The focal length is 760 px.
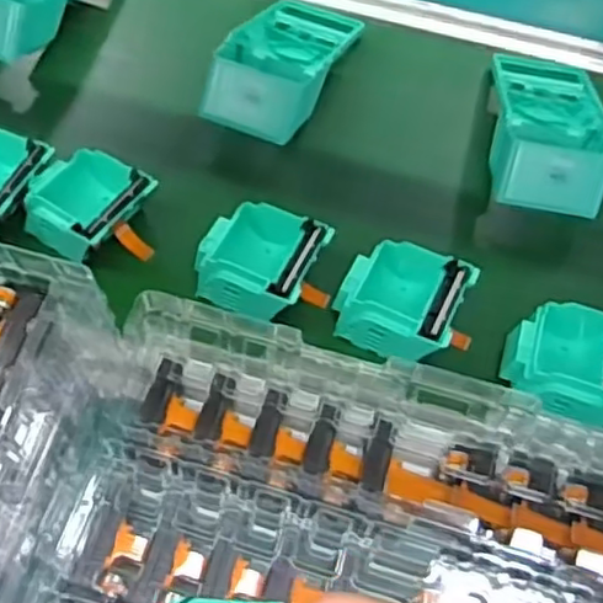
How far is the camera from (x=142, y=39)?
0.774m

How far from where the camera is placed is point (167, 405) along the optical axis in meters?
0.441

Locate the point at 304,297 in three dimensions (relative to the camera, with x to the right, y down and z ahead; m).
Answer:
(0.000, 0.000, 0.548)

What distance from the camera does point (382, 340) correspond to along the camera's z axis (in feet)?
1.665

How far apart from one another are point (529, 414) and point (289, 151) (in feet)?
1.058

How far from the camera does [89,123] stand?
67.7 centimetres

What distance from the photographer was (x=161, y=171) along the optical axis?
61.5 cm

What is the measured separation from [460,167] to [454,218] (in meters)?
0.054

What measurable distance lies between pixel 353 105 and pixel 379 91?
0.030 metres

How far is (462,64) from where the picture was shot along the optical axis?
73.7cm

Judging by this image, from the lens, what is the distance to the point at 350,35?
2.332 feet

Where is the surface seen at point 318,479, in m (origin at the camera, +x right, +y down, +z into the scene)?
(0.008, 0.102, 0.418)

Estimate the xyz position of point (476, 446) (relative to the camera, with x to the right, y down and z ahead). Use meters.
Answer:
(0.099, 0.085, 0.435)

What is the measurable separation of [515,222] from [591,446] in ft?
0.861

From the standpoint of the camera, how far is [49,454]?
377 mm

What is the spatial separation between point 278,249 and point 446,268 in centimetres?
11.8

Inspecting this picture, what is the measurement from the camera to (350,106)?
690 mm
